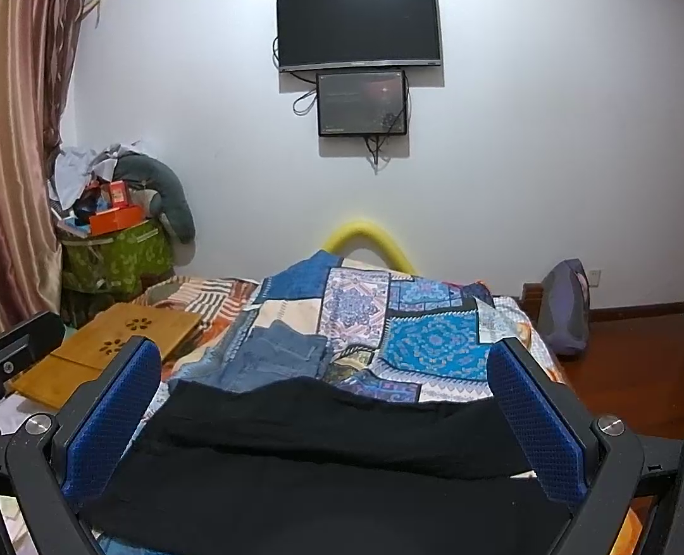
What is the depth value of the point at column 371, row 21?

Approx. 142.2 cm.

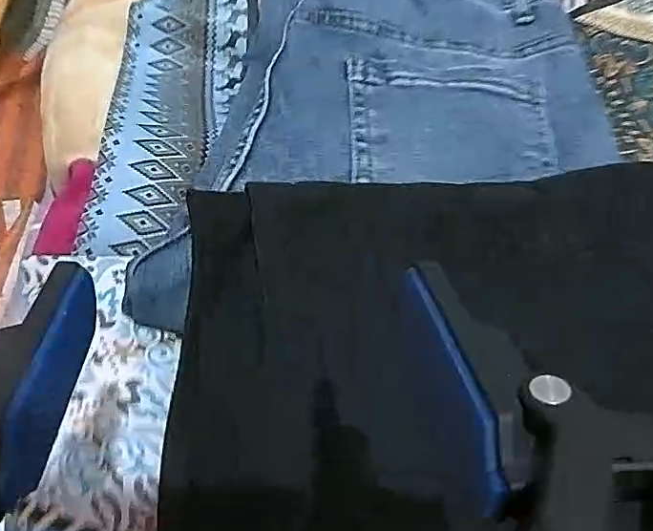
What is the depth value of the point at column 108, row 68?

Approx. 32.6 cm.

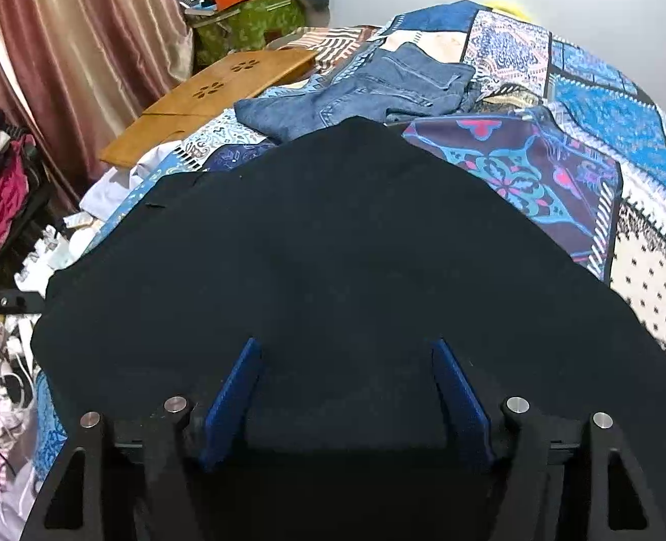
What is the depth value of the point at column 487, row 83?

Approx. 38.6 cm.

